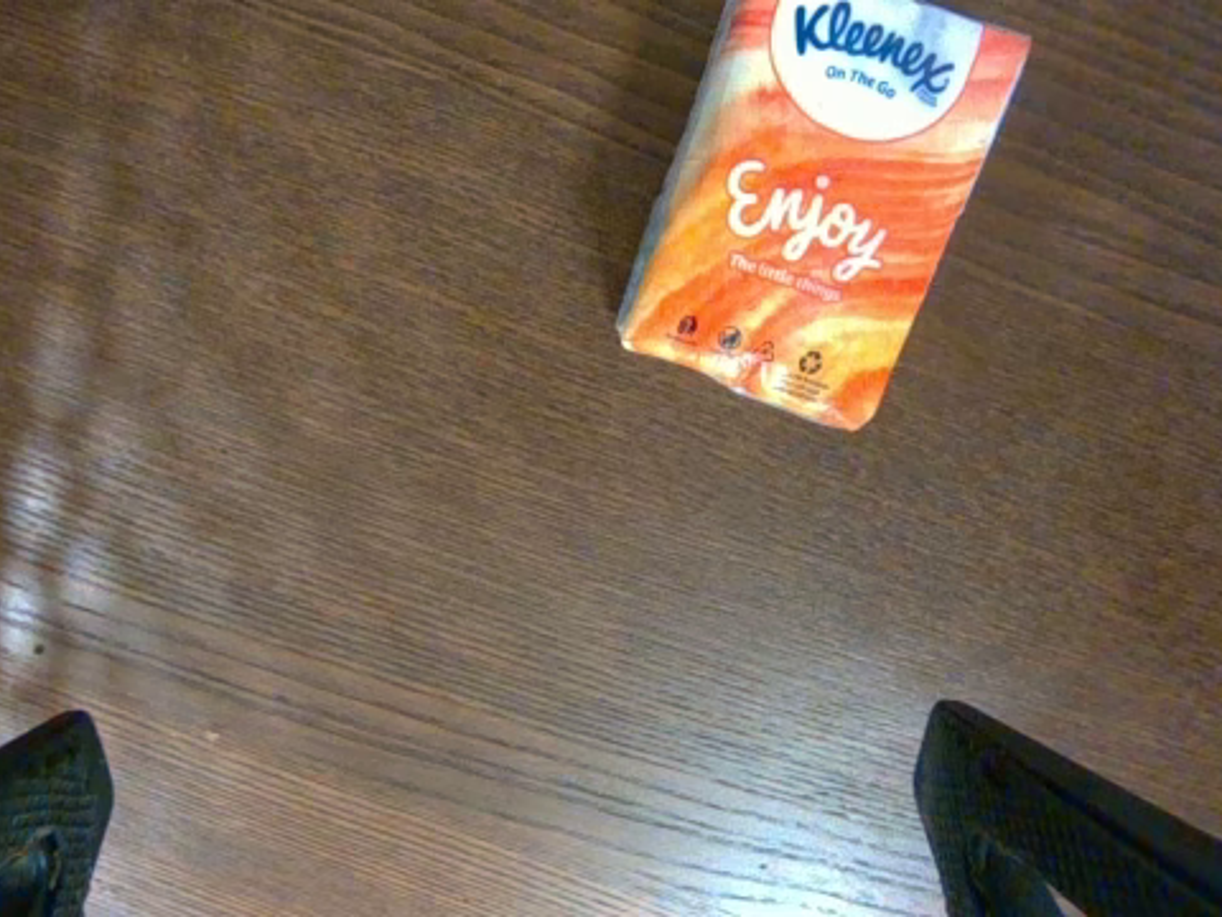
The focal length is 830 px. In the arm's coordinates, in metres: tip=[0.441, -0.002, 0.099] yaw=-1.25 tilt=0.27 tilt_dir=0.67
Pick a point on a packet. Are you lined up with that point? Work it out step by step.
Packet: at (854, 92)
Spot straight below the gripper: (555, 512)
Offset right in the image ≈ 0.051 m
Offset up in the image ≈ 0.086 m
Image right, in the arm's axes = (cos(yaw), sin(yaw)) = (cos(-1.25), sin(-1.25)) = (0.315, -0.949)
Image up, in the arm's axes = (-sin(yaw), cos(yaw)) = (0.949, 0.315)
Move = offset right · image right + offset up · image up = 0.051 · (0.315, -0.949) + 0.086 · (0.949, 0.315) = (0.098, -0.021) m
Goal = tip + move = (0.441, -0.002) + (0.098, -0.021) = (0.539, -0.023) m
Distance to move = √(0.098² + (-0.021)²) = 0.100 m
Lined up (within 0.02 m)? 0.100 ≥ 0.02, so no
